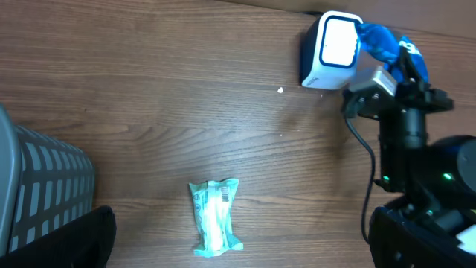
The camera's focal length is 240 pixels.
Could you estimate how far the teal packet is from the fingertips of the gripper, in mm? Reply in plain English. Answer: The gap between the jaw tips and the teal packet is about 317 millimeters.
